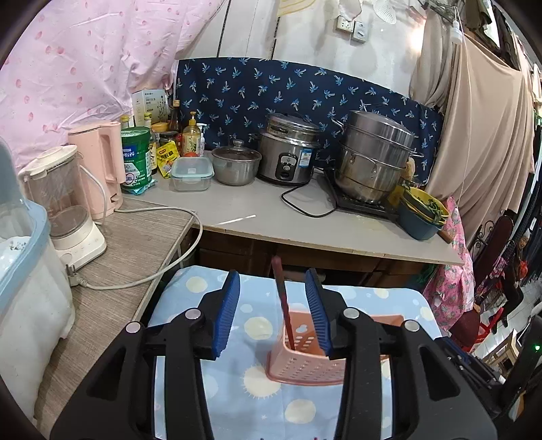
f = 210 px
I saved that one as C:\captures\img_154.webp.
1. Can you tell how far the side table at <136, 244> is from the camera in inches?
About 15.2in.
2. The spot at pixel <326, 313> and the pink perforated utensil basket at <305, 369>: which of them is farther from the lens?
Probably the pink perforated utensil basket at <305, 369>.
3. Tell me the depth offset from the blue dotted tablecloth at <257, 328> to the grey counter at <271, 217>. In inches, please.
10.6in farther.
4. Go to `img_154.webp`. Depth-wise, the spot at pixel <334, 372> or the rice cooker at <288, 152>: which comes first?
The nearer one is the spot at pixel <334, 372>.
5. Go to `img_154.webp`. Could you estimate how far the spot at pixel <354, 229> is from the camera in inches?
The depth is 25.6in.
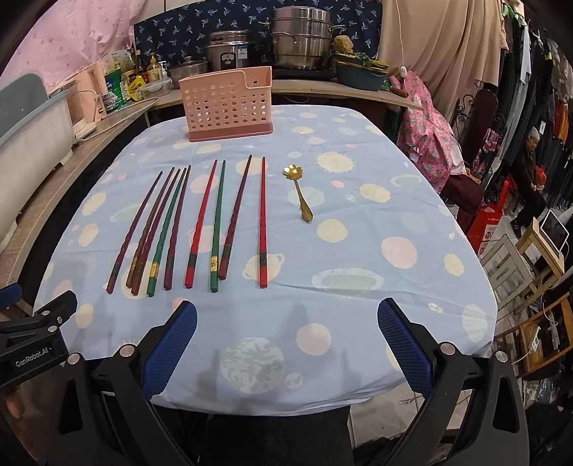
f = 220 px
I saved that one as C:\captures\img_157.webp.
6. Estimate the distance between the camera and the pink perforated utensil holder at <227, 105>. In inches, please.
15.1in from the camera.
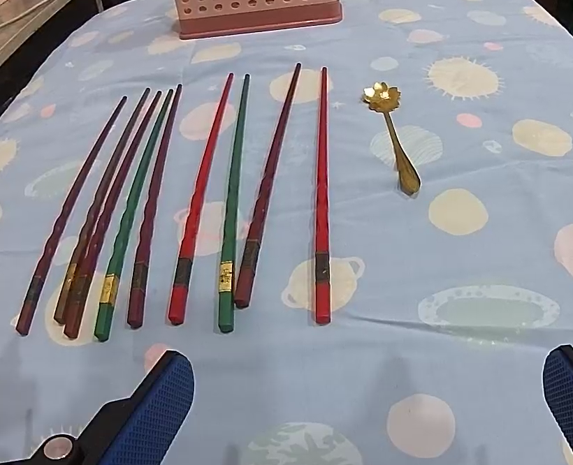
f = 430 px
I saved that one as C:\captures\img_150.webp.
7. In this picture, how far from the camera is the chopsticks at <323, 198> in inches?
10.2in, roughly.
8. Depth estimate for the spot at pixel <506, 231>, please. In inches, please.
Maybe 8.8in.
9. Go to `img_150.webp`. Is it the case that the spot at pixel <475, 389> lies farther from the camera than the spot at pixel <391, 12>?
No.
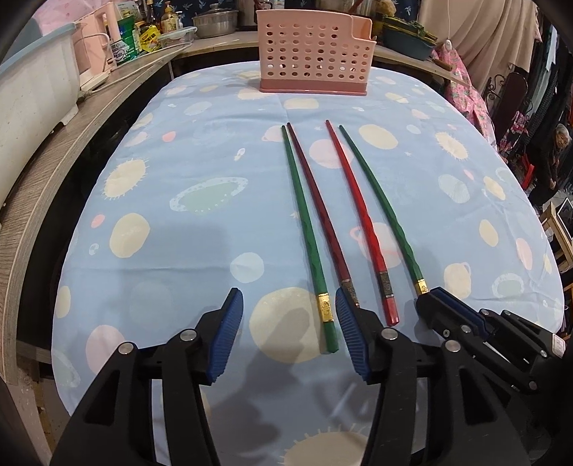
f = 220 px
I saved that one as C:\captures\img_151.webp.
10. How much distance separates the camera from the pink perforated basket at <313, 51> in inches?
Roughly 9.9in from the viewpoint.
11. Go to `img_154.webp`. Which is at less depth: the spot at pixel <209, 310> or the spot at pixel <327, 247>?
The spot at pixel <209, 310>, it seems.
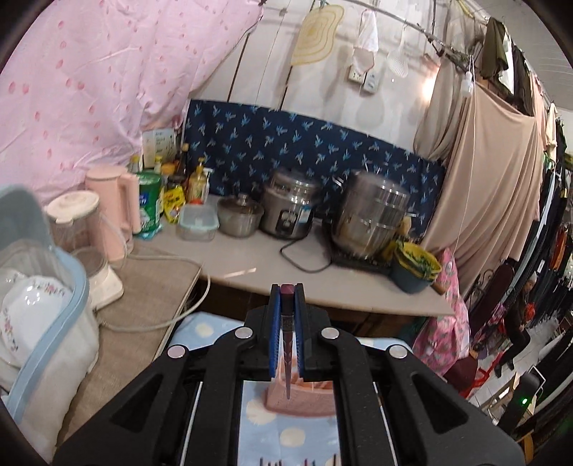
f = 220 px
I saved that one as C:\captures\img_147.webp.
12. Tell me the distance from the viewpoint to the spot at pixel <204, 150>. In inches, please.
It's about 41.2in away.
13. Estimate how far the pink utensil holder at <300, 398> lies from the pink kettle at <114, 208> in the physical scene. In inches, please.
Looks like 23.2in.
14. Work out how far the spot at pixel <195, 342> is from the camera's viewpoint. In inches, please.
Approximately 17.5in.
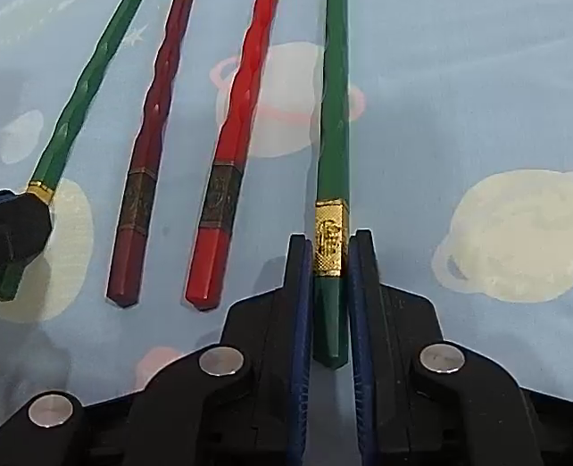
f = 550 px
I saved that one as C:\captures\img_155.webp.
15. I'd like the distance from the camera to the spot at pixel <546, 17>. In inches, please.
I'd estimate 5.5in.
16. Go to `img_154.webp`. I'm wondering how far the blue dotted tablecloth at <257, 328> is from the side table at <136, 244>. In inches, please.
It comes to 12.4in.
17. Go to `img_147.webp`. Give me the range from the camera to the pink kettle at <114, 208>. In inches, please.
Around 16.9in.
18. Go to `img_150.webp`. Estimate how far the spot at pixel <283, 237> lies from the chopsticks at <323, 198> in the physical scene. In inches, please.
Close to 1.3in.
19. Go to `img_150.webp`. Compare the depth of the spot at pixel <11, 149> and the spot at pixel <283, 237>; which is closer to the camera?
The spot at pixel <283, 237>, it seems.
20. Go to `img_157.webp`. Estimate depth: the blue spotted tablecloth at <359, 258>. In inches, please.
Maybe 9.1in.
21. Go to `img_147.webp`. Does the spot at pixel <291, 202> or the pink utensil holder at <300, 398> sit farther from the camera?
the spot at pixel <291, 202>
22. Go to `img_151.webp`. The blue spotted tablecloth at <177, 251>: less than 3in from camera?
No.
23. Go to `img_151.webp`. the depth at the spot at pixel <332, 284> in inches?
Roughly 6.0in.
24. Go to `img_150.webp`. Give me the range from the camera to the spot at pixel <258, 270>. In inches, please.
Depth: 9.3in.
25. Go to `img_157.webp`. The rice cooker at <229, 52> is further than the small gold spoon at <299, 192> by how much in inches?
The rice cooker at <229, 52> is 17.3in farther back.
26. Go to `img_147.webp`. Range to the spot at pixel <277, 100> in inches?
Around 39.8in.
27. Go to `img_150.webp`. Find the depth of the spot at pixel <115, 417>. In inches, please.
Its depth is about 3.3in.
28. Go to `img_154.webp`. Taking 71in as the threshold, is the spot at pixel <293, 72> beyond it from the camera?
No.
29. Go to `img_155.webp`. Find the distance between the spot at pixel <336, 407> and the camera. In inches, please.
It's 4.7in away.
